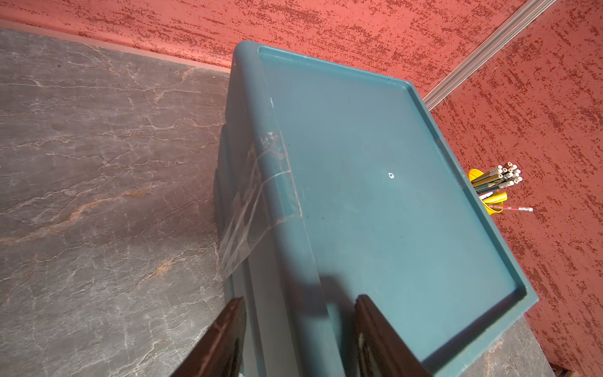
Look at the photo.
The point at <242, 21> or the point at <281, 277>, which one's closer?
the point at <281, 277>

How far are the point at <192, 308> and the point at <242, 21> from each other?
45.1cm

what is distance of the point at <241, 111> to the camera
13.4cm

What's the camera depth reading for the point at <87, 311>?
21.5cm

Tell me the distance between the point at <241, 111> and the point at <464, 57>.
77.1cm

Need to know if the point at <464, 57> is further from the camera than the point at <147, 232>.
yep

